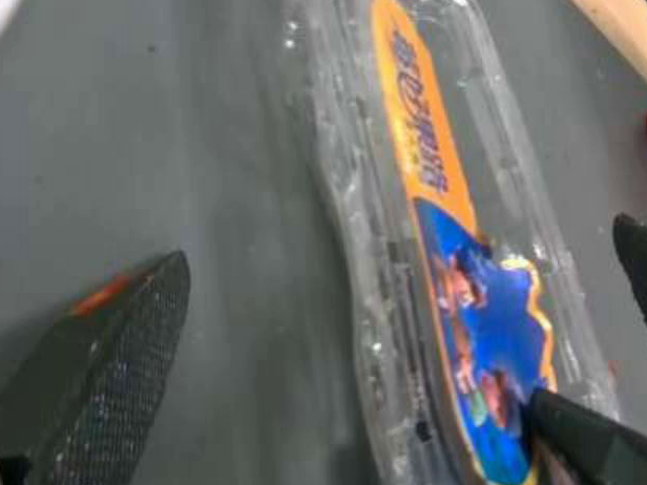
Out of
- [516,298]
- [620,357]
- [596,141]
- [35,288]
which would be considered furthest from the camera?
[596,141]

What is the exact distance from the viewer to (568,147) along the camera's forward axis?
317 mm

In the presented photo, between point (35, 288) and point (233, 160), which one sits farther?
point (233, 160)

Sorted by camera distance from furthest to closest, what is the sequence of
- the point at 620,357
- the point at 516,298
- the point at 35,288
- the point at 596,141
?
1. the point at 596,141
2. the point at 620,357
3. the point at 516,298
4. the point at 35,288

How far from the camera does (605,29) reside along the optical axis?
0.495 meters

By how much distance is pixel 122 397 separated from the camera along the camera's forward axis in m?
0.093

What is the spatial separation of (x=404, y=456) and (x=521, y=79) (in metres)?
0.248

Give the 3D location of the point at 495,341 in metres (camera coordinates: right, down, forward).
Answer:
(0.051, 0.022, 0.148)

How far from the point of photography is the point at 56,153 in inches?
4.79

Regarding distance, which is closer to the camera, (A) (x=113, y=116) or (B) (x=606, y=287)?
(A) (x=113, y=116)

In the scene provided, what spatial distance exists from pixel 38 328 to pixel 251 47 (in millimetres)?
97

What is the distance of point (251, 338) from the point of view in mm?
136

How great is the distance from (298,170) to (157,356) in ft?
0.244

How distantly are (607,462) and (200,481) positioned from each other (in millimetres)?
101

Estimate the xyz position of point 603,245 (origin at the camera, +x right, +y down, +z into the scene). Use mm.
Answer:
(168, 1, 295)

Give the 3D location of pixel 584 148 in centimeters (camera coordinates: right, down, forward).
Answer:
(17.8, -4.8, 33.3)

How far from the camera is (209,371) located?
12.6 cm

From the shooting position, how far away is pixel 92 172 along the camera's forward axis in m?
0.126

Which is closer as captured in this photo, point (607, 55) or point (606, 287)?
point (606, 287)

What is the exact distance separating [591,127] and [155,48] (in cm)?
32.3

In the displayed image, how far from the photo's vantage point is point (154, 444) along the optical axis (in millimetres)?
113

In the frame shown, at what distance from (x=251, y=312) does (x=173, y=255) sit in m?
0.028

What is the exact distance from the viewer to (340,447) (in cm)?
14.0
